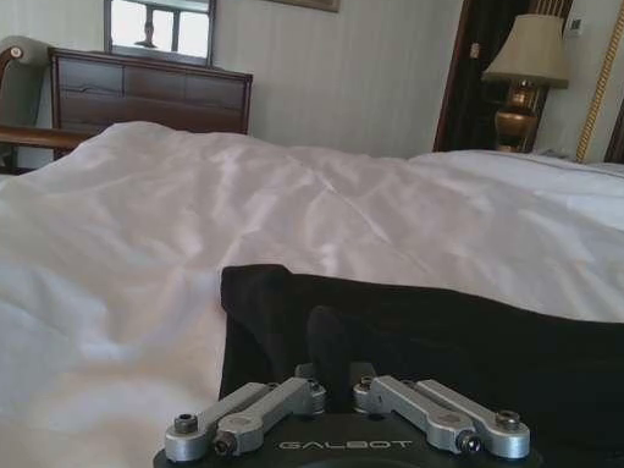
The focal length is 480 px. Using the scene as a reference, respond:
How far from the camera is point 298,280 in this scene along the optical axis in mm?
365

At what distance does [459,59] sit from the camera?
3.691 metres

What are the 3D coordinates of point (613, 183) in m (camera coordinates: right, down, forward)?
(0.689, -0.113, 1.112)

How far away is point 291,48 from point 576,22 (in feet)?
5.935

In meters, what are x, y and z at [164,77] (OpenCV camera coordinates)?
(-0.885, -0.933, 2.920)

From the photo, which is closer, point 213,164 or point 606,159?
point 213,164

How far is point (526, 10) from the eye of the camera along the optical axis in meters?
3.555

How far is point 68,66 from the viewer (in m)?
2.785

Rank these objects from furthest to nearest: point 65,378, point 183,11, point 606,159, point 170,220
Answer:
point 183,11, point 606,159, point 170,220, point 65,378

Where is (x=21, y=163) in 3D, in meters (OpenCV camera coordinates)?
(-1.970, -0.478, 3.248)

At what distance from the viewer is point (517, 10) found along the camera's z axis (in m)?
3.559

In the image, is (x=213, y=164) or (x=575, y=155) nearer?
(x=213, y=164)

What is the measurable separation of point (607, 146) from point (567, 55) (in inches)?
24.74

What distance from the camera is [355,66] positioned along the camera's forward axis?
3667 millimetres

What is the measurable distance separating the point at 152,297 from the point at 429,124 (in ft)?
12.566

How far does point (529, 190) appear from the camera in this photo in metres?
1.302

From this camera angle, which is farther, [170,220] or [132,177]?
[132,177]

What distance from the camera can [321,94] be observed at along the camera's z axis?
144.32 inches

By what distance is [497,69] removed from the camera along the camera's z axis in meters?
2.581

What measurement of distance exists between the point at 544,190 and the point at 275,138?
2635mm

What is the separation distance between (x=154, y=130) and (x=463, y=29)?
2.958 m

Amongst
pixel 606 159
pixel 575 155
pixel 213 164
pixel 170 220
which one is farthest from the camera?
pixel 575 155

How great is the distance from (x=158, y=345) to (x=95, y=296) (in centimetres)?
6.4
